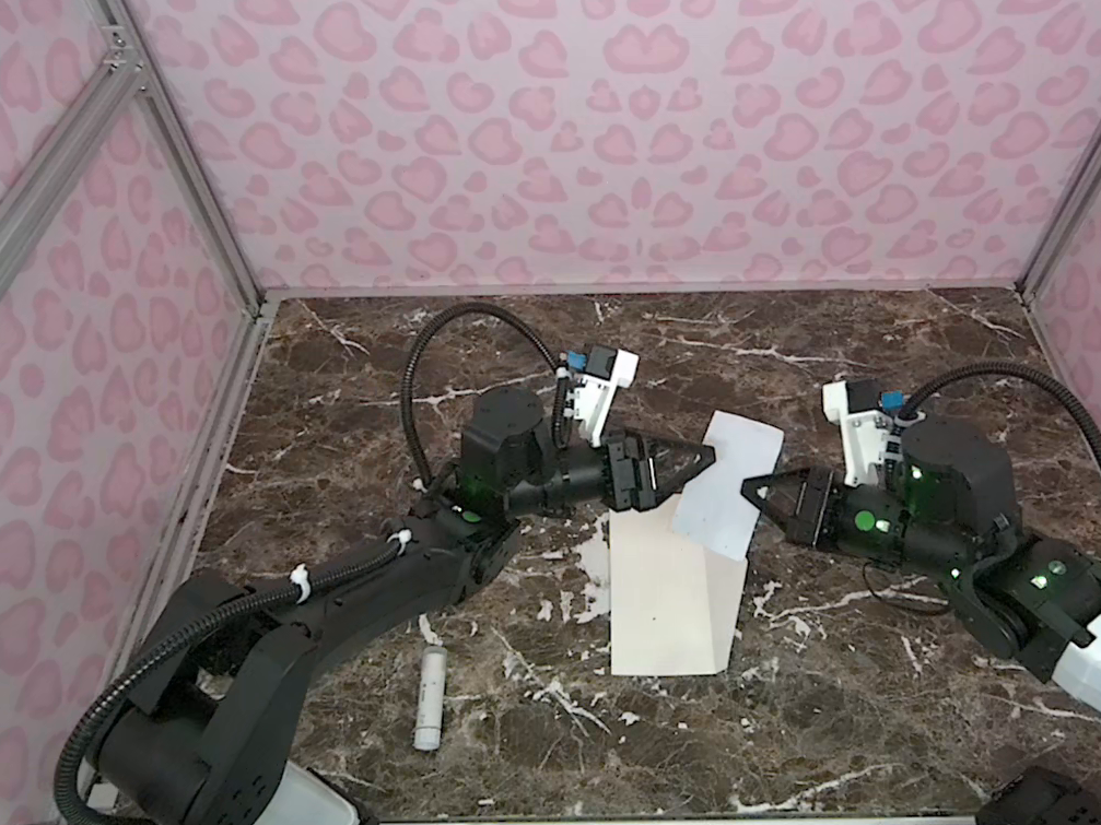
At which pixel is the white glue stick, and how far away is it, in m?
(434, 672), 0.856 m
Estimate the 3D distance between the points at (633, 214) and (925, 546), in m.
0.694
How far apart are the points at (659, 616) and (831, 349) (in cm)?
47.2
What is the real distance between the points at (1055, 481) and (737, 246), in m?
0.522
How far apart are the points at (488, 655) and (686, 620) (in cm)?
21.9
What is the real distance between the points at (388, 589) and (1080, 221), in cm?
106.0
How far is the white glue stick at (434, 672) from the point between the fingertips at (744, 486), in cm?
38.9
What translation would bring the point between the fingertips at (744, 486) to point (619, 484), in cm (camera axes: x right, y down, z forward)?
-11.3, -0.7, -3.4
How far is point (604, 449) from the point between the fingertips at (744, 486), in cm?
13.3
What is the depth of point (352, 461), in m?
1.045
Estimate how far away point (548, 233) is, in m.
1.194
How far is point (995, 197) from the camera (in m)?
1.150
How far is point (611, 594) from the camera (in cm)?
92.4
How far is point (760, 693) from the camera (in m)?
0.858
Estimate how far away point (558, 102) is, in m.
1.035
